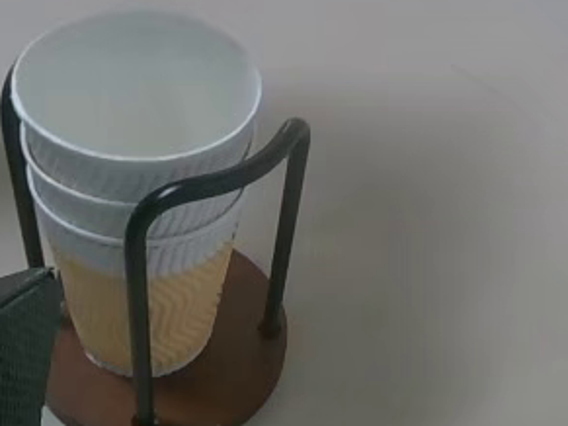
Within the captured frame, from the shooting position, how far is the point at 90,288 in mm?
240

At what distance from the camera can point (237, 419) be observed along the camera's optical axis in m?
0.27

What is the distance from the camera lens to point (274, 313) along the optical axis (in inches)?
11.33

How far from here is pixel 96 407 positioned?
0.27m

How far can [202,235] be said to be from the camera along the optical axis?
8.60 inches

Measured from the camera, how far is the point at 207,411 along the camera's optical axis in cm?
27.3

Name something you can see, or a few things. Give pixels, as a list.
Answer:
- paper cups [137,135]
- wire cup holder [151,407]

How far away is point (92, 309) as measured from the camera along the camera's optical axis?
0.25 metres

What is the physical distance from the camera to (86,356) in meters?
0.28

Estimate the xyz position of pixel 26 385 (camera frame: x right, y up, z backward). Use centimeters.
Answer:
(-2.9, -2.0, -8.6)

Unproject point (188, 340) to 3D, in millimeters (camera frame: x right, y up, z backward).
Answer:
(-33, -45, -267)
